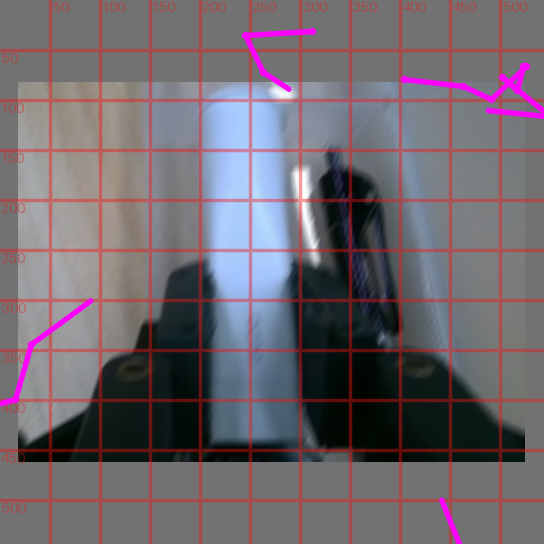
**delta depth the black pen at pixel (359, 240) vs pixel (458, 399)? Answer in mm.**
66

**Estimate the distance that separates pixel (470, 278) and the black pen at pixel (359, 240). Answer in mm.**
40

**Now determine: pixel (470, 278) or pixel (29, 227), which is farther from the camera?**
pixel (470, 278)

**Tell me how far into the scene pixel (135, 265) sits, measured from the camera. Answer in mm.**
123

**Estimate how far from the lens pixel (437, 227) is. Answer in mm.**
146

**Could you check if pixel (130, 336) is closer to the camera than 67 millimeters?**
no

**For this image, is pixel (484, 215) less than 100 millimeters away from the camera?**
no

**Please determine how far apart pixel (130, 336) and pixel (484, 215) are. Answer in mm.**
119

